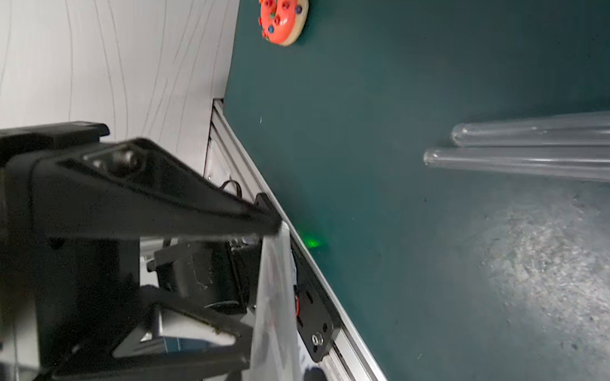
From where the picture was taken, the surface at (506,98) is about 22.2cm away.
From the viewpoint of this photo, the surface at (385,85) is 29.7cm away.
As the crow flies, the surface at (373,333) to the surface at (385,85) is 19.5cm.
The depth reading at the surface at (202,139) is 67.9cm.
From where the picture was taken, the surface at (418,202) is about 28.1cm away.
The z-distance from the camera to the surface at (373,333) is 33.4cm.
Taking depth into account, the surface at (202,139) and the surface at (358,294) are 44.5cm apart.
